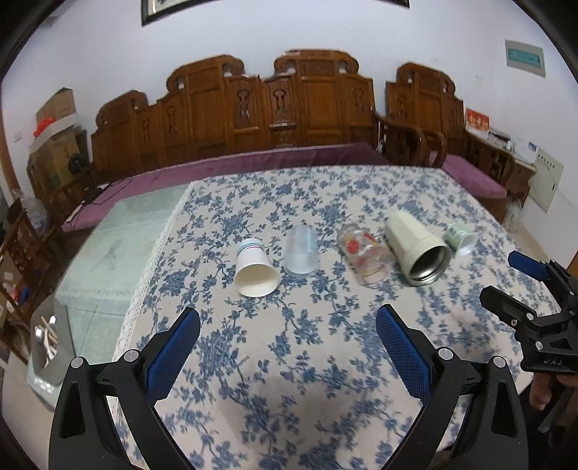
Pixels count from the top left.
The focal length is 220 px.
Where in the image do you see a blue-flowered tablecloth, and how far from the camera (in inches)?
<274, 362>, 10.7 inches
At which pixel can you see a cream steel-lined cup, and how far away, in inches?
<415, 246>, 12.4 inches
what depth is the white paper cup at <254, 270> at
about 13.1 inches
